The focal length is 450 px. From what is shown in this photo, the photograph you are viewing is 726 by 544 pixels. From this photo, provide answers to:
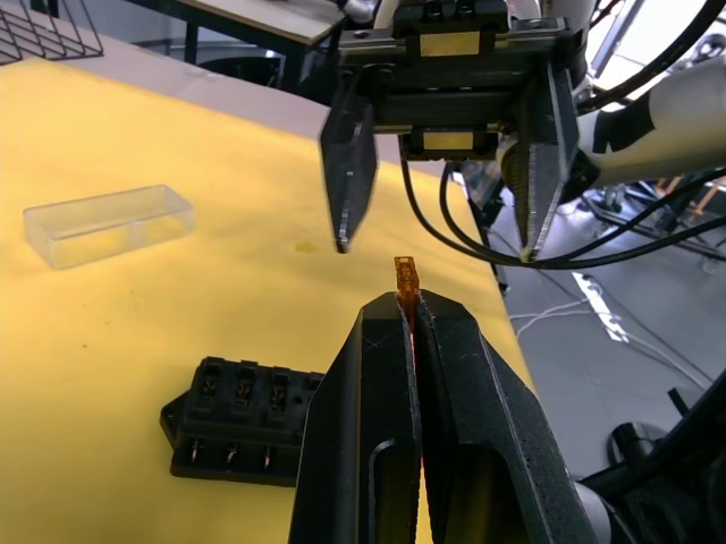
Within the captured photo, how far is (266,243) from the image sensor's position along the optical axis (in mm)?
333

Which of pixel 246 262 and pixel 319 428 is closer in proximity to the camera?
pixel 319 428

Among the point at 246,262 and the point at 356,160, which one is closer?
the point at 356,160

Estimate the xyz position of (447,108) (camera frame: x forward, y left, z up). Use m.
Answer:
(0.162, -0.030, 0.059)

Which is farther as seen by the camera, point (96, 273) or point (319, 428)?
point (96, 273)

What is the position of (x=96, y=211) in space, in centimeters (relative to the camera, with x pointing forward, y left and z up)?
(27.4, 16.6, 3.7)

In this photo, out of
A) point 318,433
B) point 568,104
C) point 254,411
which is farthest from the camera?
point 254,411

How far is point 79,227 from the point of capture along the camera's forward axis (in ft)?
0.864

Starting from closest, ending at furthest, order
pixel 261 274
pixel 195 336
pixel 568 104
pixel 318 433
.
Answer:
pixel 318 433, pixel 568 104, pixel 195 336, pixel 261 274

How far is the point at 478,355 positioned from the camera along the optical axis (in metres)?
0.070

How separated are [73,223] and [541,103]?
0.261 metres

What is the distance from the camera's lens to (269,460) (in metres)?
0.187

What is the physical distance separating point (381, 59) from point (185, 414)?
0.152m

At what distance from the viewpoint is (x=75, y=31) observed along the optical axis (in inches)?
26.66

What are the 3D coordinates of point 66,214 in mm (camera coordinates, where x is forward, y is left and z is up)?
(261, 177, 33)

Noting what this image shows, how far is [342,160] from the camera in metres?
0.137

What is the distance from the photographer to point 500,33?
5.46 inches

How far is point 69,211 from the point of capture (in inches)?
10.35

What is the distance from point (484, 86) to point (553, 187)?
0.170 ft

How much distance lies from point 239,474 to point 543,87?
0.604 feet

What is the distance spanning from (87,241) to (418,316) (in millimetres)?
252

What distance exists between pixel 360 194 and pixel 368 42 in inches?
2.05

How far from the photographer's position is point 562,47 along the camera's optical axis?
141 millimetres
